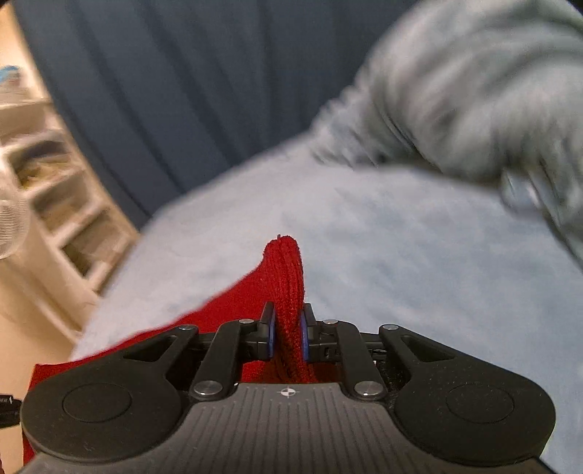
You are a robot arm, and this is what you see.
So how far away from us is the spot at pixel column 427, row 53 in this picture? about 12.2 in
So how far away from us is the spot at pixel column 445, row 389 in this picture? about 2.1 in
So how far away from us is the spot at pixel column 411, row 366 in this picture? about 2.6 in
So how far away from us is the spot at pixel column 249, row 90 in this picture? about 40.3 in
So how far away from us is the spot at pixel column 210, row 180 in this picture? about 47.9 in
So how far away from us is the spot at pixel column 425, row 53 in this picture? about 12.2 in
